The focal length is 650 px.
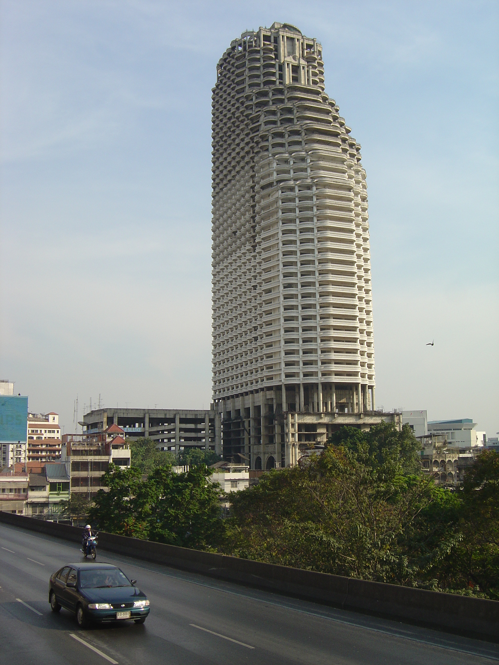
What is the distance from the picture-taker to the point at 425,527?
37.4 metres

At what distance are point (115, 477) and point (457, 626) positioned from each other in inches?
1568

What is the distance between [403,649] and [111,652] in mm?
6919

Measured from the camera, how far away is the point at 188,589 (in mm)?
24234

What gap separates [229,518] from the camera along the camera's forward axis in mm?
57438

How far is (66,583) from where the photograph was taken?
60.6 feet

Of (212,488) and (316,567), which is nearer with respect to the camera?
(316,567)

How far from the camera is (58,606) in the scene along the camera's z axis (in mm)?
19219

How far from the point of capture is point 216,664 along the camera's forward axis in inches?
558

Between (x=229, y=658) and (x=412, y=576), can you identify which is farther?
(x=412, y=576)

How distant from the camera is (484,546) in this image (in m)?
31.8

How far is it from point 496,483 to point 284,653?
23204 mm

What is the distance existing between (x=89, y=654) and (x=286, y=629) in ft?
17.5

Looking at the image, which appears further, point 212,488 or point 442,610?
point 212,488

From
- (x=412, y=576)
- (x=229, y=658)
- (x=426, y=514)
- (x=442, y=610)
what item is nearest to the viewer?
(x=229, y=658)

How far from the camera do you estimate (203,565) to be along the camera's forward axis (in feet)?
92.9

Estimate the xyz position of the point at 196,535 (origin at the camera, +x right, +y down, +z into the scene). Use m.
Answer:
(-4.26, 16.41, 52.72)

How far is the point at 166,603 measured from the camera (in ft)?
70.3

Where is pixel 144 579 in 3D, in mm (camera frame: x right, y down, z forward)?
(-4312, 10174, 26906)

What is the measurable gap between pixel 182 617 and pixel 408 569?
10.3 m

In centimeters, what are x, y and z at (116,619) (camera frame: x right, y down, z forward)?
(-348, 750, 1703)

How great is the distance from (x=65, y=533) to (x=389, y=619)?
30720 millimetres

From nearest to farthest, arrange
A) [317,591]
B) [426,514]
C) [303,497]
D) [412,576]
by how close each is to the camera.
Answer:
[317,591]
[412,576]
[426,514]
[303,497]
